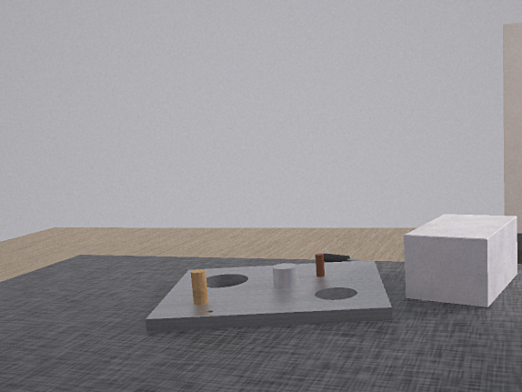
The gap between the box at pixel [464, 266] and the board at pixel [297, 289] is 0.8 inches.
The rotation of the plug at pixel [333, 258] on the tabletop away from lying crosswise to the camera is 41°.
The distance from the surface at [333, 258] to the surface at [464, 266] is 8.5 inches.
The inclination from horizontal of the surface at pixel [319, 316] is 90°.
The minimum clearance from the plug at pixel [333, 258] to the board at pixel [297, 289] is 0.8 inches.
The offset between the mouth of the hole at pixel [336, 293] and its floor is 0.4 inches.
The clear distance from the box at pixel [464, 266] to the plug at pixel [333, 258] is 3.8 inches.
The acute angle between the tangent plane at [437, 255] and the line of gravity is 0°.
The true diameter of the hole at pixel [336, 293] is 1.6 inches.
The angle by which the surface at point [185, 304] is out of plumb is 90°.
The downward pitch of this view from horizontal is 7°.
